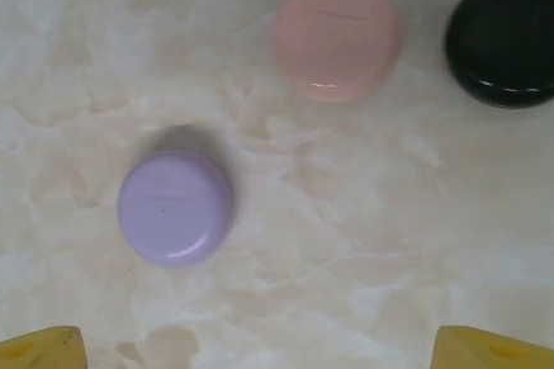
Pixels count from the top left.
(1) Where is the black case @ (520, 38) relative to my fingertips, in my own frame? Use centimeters.
Solution: right: 9.1 centimeters, up: 3.7 centimeters, forward: 10.4 centimeters
(2) The purple case @ (175, 207) - right of the hand or not?
Solution: no
(3) The pink case @ (337, 34): still ahead of the fingertips after they advance 20 centimeters in the direction they face?
Solution: no
(4) Please give the horizontal and the vertical move that line up the jaws with the pink case @ (337, 34). Use centimeters.
Solution: right: 3.0 centimeters, up: 3.4 centimeters
(5) how far ahead of the gripper tips is the purple case @ (175, 207) along its axis
Use centimeters.
Solution: approximately 10.5 centimeters
